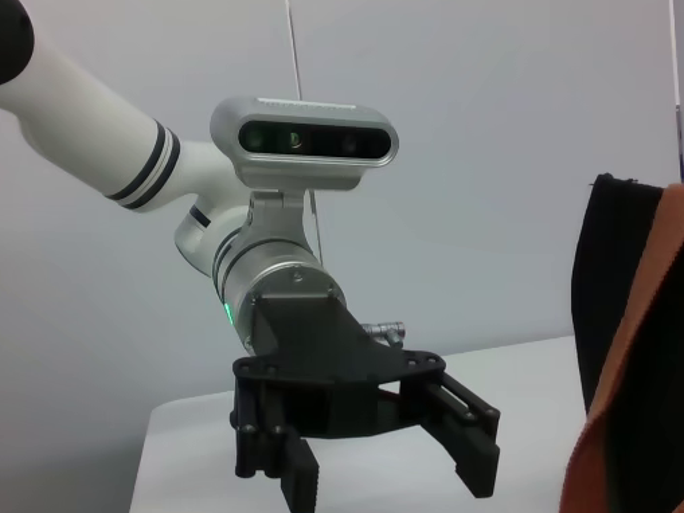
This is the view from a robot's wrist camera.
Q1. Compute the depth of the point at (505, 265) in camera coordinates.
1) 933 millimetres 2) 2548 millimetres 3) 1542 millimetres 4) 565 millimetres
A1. 1) 933 millimetres

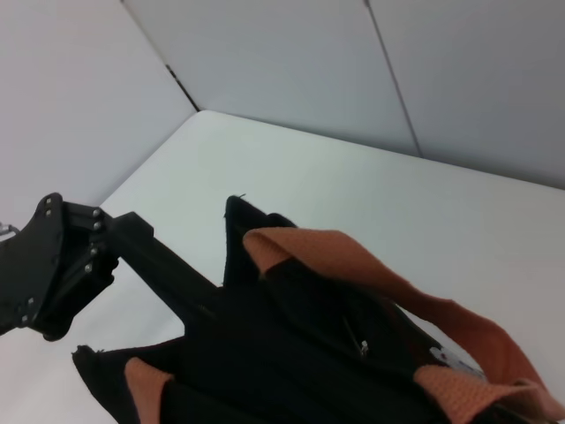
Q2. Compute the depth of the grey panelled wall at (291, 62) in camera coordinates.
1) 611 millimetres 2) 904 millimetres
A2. 1) 611 millimetres

